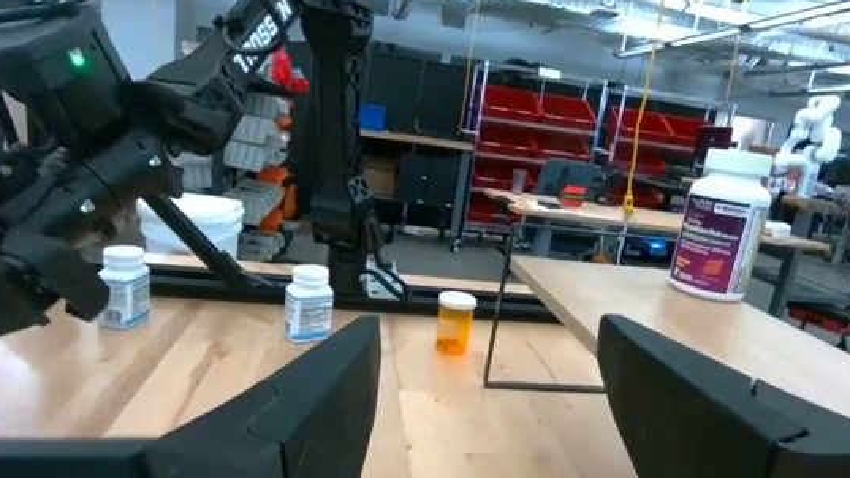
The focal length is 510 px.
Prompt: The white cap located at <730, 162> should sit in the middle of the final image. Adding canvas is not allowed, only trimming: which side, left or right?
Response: left

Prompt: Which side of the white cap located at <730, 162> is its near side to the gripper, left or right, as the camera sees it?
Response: left

